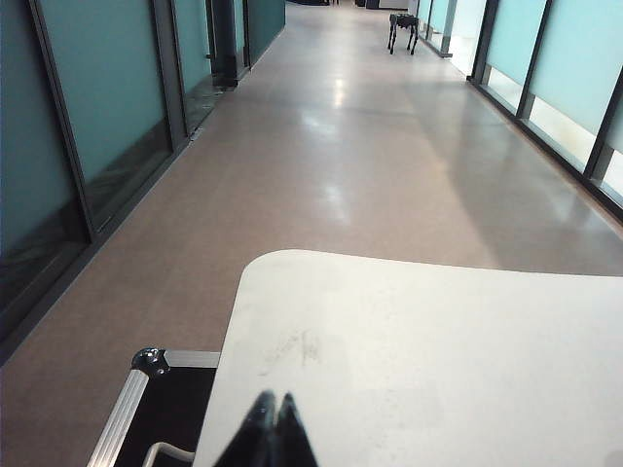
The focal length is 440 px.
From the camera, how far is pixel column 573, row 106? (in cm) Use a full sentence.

The distance from the camera to pixel column 573, row 106 is 237.4 centimetres.

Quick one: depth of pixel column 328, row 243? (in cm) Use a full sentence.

Looking through the camera, pixel column 328, row 243 is about 171.0 centimetres away.

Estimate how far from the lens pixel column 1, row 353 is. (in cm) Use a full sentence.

Pixel column 1, row 353 lies at roughly 112.8 centimetres from the camera.

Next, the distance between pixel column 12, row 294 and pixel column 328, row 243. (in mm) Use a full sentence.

The vector from pixel column 12, row 294 to pixel column 328, row 243 has a length of 1011 millimetres.

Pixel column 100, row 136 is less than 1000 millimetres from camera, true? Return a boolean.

false

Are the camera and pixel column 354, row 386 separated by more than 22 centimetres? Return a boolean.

true

